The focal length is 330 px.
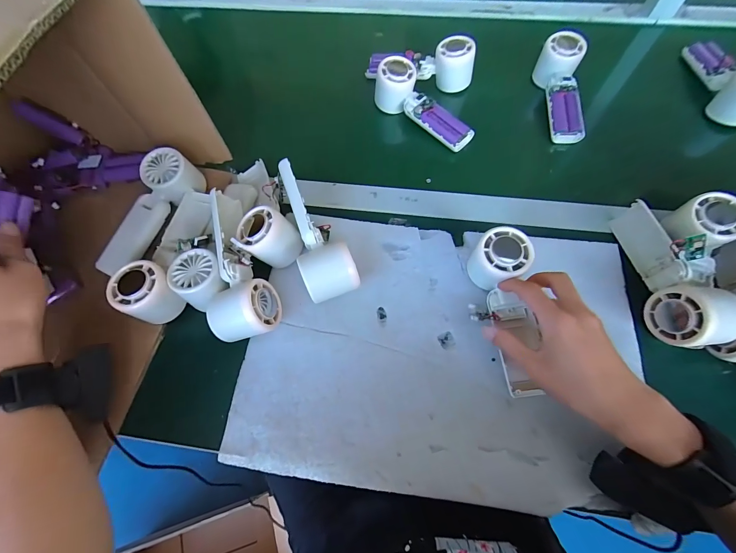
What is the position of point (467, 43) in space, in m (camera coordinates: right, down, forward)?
(0.145, -0.337, 0.473)

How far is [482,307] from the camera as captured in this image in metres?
0.35

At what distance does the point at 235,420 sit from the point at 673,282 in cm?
46.1

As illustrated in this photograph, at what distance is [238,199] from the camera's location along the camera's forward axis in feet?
1.29

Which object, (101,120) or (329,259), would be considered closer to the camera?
(329,259)

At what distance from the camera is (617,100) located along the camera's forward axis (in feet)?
2.22

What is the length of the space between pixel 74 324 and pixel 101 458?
166 millimetres

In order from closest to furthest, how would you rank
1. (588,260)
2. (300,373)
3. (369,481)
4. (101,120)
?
(369,481)
(300,373)
(588,260)
(101,120)

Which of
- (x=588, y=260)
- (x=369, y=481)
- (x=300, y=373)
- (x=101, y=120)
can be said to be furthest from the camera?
(x=101, y=120)

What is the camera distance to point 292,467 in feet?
1.02

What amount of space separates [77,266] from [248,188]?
0.756 ft

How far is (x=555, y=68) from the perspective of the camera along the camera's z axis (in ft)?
1.56

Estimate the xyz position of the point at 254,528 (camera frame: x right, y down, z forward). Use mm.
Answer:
(-313, 694, 900)

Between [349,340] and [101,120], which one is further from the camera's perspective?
[101,120]

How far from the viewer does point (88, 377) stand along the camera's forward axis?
306 mm

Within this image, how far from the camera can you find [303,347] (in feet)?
1.15

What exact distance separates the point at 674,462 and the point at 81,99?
2.280ft

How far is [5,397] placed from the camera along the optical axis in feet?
0.82

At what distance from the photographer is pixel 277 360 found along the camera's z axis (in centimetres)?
34.6

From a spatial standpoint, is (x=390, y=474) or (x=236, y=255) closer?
(x=390, y=474)

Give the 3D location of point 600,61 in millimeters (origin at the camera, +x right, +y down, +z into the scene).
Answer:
(464, -428, 651)

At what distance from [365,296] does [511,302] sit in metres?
0.15

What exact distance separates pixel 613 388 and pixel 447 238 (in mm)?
217
